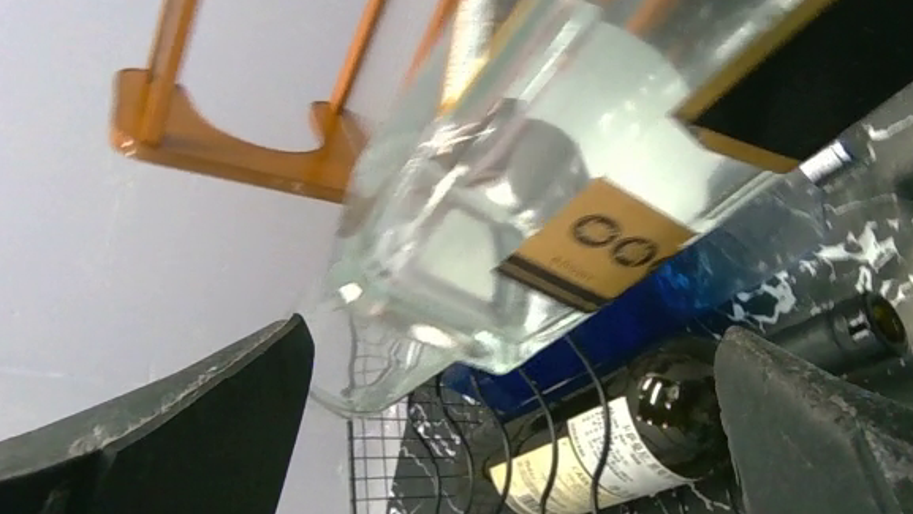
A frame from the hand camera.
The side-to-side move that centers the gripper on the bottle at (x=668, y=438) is 7 centimetres right.
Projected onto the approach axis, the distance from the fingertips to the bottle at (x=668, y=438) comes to 6 centimetres.
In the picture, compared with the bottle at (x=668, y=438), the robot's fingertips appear higher.
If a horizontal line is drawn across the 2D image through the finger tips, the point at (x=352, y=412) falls below it.
